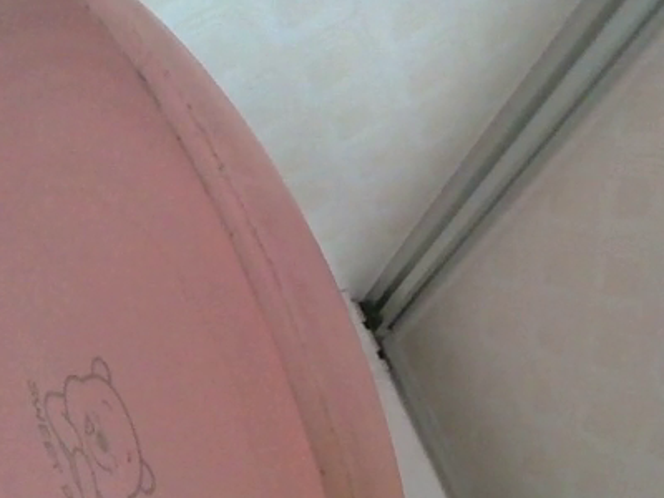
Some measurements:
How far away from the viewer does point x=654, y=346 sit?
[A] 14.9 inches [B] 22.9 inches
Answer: [A]
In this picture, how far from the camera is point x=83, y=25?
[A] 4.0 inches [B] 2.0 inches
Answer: [A]
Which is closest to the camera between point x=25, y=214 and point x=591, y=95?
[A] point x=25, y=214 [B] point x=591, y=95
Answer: [A]
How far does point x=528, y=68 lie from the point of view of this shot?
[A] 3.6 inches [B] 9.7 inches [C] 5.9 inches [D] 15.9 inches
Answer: [D]
